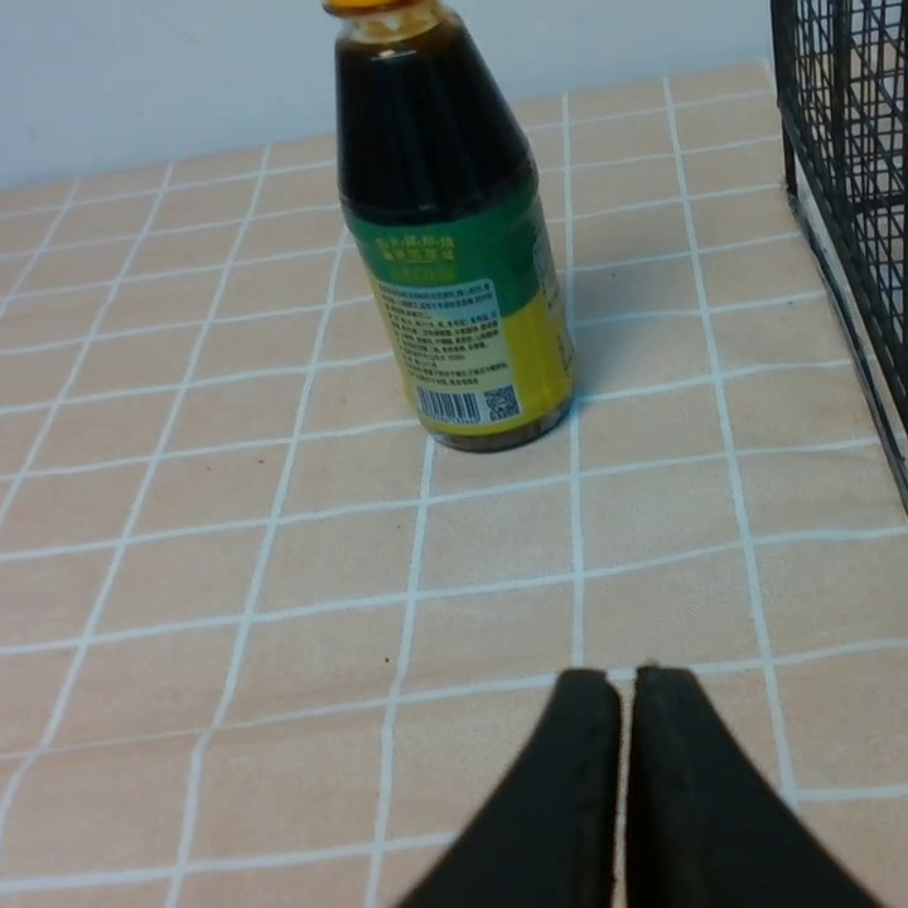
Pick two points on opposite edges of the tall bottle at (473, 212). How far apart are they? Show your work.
Actual span ≈ 5.2 cm
Edge pixels: (355, 237), (540, 199)
Span in the image = √((540 − 355)² + (237 − 199)²) = 189 px
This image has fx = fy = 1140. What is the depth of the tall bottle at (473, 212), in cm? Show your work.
Distance = focal length × actual span / span in the image = 1140 × 5.2 / 189 = 31.4 cm
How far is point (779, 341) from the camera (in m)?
0.388
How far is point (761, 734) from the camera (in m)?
0.273
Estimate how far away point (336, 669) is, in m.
0.307
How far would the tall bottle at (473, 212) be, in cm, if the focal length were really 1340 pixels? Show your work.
Distance = focal length × actual span / span in the image = 1340 × 5.2 / 189 = 36.9 cm
